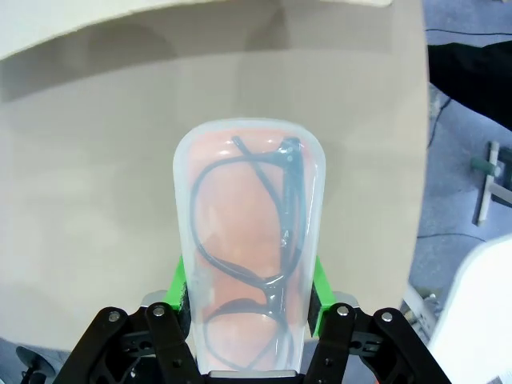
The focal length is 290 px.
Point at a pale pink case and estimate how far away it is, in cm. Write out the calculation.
Pixel: (241, 193)
Edge pixels: (182, 247), (317, 243)
Size in pixels = √((317 - 182)² + (247 - 243)²) = 135 px
Actual size ≈ 5.6 cm
Depth = focal length · actual size / size in pixels = 290 · 5.6 / 135 = 12.0 cm
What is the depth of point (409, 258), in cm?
28.3
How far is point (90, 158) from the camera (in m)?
0.215
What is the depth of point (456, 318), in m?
0.349
